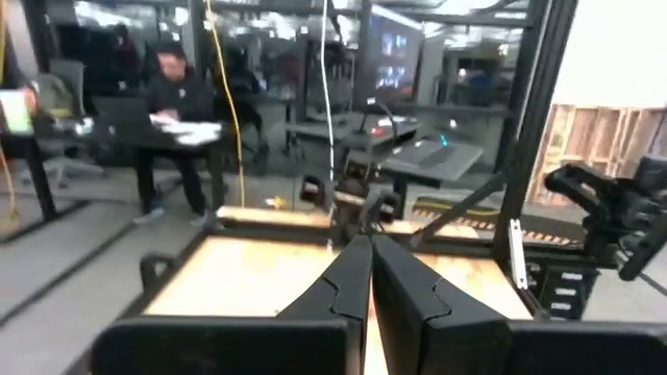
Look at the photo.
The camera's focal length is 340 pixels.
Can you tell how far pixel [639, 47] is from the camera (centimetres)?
Around 302.7 cm.
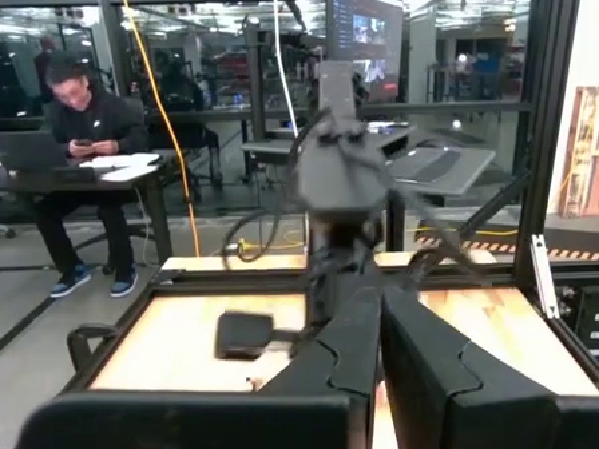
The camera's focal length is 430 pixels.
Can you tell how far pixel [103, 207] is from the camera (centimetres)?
Around 240.2 cm.
